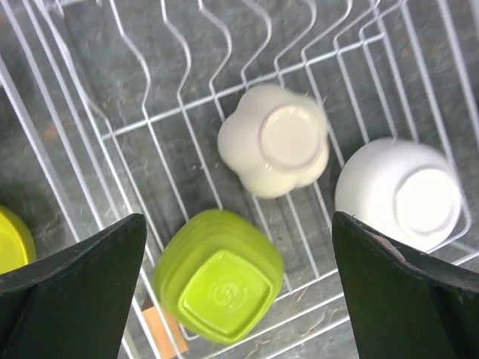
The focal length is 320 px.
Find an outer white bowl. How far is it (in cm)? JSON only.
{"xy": [272, 145], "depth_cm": 24.6}
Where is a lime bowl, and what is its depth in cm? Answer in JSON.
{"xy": [217, 274], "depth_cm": 23.7}
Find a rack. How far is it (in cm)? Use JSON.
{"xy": [127, 156], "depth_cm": 29.1}
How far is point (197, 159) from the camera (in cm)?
30.2
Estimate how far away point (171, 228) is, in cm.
30.2
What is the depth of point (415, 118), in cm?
33.7
